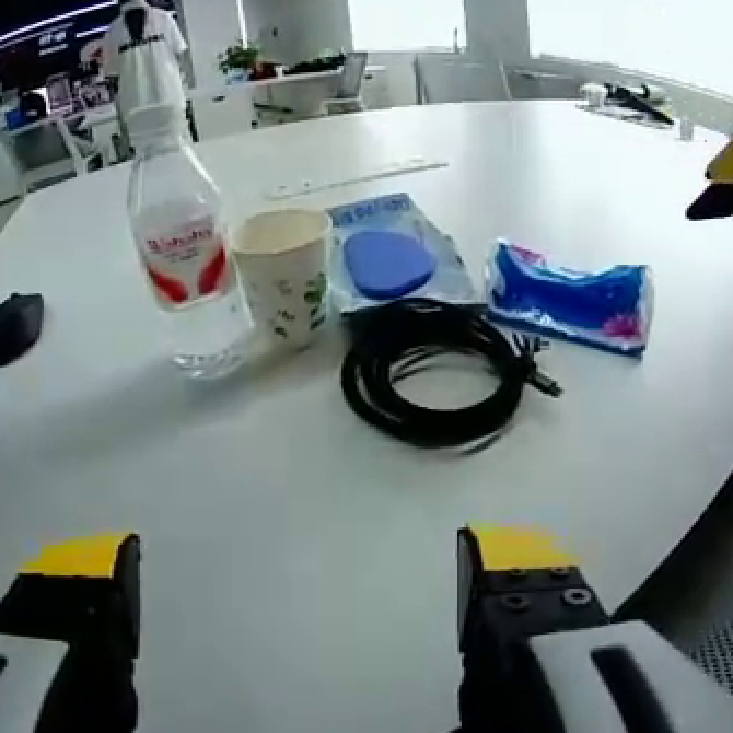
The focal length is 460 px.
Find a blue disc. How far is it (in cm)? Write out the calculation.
Position in the image: (386, 263)
Opposite edges: (346, 264), (434, 264)
Size in pixels = 434 - 346 = 88 px
Physical size ≈ 7.6 cm
Distance from the camera = focal length * physical size / size in pixels = 460 * 7.6 / 88 = 39.7 cm
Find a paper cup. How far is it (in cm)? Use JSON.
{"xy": [278, 274], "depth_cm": 27.7}
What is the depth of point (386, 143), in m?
0.83
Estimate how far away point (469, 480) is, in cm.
21.4
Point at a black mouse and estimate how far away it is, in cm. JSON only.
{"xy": [12, 324], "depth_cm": 35.7}
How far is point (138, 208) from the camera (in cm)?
23.7
